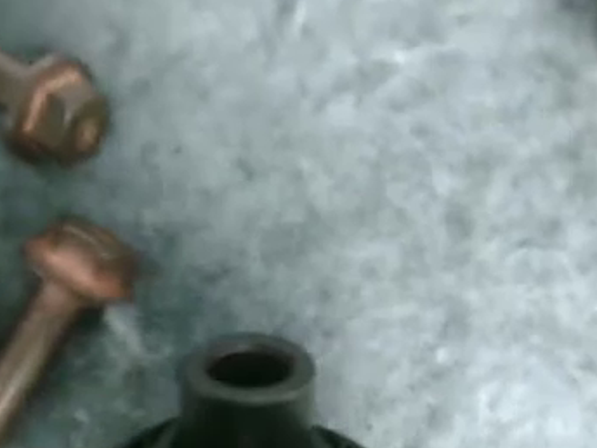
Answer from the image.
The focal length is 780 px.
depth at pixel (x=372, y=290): 13.5 centimetres
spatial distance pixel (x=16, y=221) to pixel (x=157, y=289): 3.0 centimetres
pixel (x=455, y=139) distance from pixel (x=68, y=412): 8.4 centimetres
